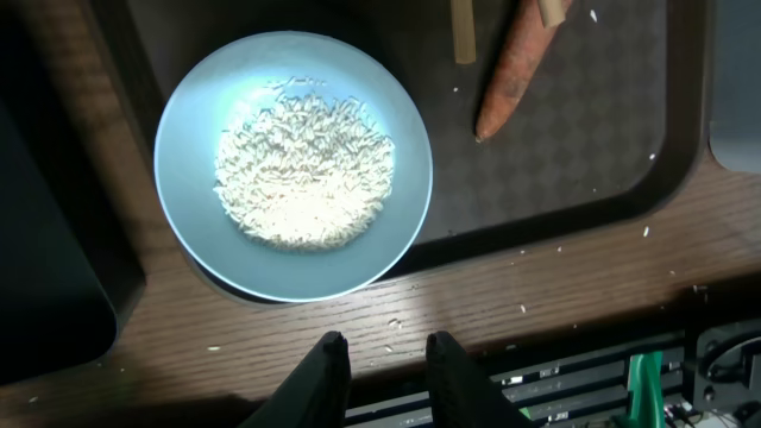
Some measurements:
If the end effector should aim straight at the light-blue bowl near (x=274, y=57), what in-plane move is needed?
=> 4.9 centimetres left; 6.0 centimetres up
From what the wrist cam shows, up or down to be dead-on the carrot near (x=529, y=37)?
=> up
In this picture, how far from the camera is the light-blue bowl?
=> roughly 17.3 centimetres
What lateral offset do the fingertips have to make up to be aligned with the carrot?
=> 7.1 centimetres right
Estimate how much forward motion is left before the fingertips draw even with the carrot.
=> roughly 13.3 centimetres
